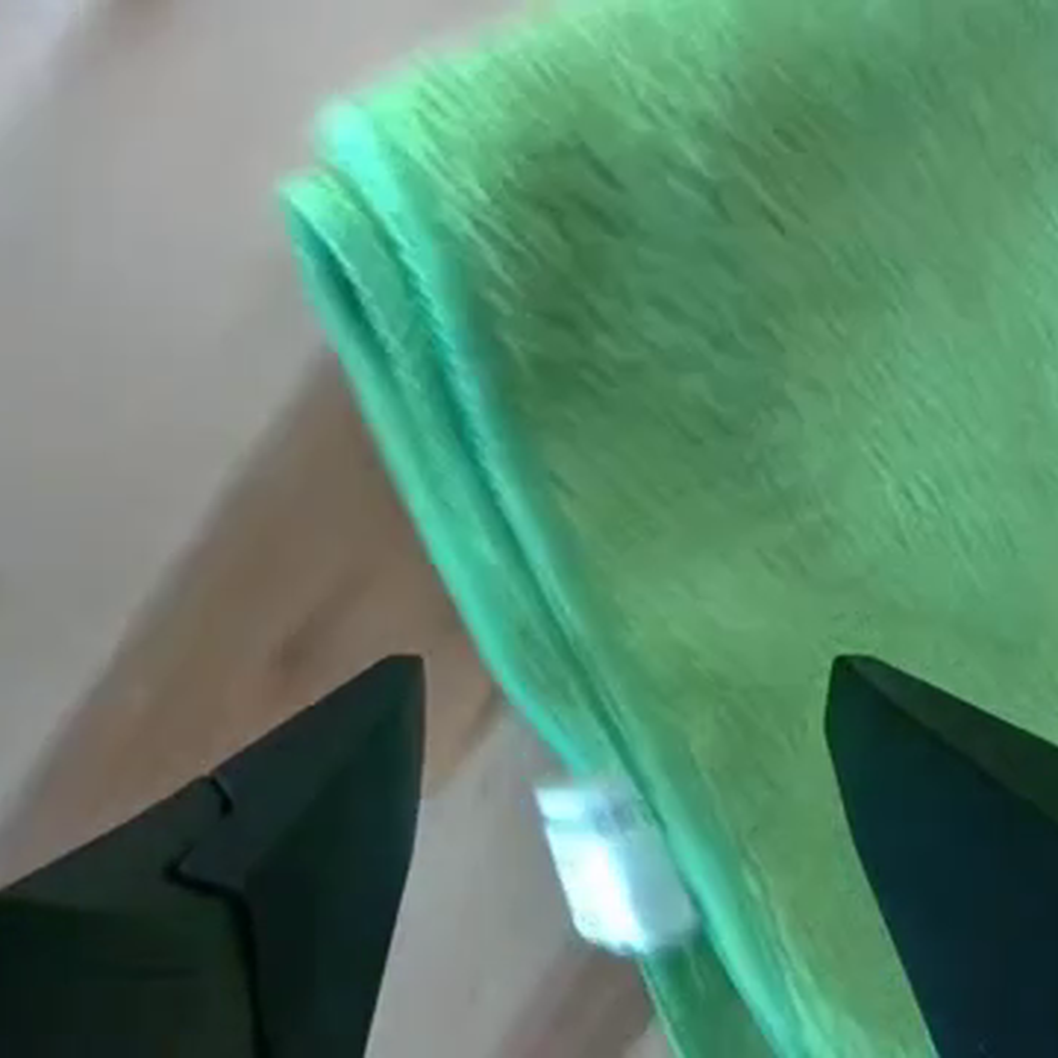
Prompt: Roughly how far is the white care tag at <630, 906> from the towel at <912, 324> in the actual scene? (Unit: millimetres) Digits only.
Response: 87

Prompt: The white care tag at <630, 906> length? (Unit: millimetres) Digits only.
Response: 24

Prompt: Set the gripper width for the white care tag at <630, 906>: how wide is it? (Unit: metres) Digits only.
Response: 0.014

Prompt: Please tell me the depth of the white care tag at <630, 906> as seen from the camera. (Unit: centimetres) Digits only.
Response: 12.5

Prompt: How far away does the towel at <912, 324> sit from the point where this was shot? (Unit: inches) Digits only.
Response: 5.1

